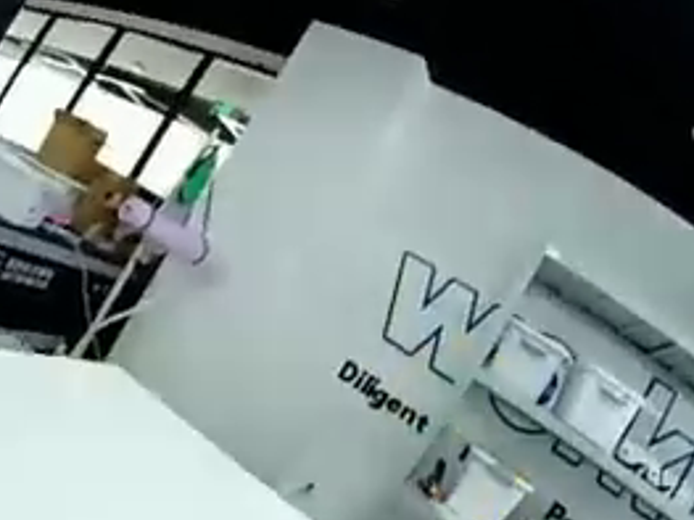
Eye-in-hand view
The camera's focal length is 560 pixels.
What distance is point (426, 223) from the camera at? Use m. 3.10
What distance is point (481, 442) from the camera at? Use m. 2.81
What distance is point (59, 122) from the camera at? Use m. 2.69
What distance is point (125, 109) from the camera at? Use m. 4.19
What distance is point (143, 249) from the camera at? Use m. 2.77
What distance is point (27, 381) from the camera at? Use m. 0.83
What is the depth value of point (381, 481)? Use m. 2.81
